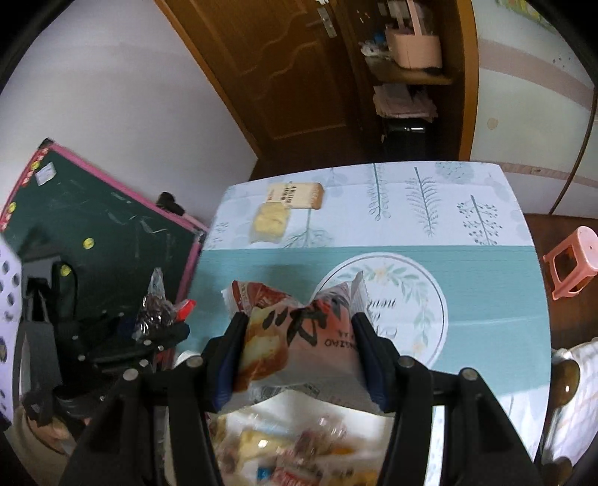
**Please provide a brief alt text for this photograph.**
Black gripper holding a packaged snack above a table

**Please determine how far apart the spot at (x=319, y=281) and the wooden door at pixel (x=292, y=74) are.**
About 128.5 centimetres, straight-line.

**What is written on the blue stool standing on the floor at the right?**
The stool at the right is pink rather than blue, and no writing is visible on it.

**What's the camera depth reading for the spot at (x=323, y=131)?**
About 136.9 centimetres from the camera.

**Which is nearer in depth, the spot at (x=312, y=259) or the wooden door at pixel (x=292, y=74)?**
The spot at (x=312, y=259) is nearer.

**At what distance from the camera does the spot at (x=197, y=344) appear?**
36.7 centimetres.

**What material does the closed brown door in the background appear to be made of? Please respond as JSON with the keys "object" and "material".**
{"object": "door", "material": "wood"}

